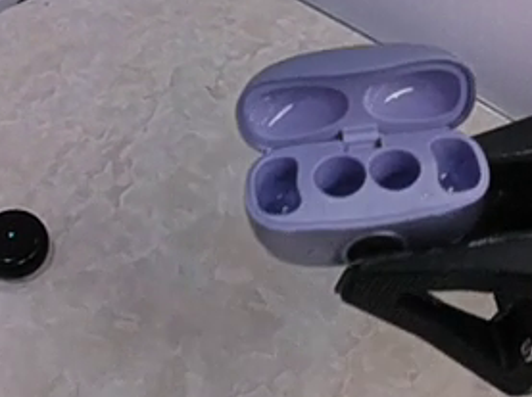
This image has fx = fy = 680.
For my lab report, what is the width of the purple charging case in meters? Number only.
0.057
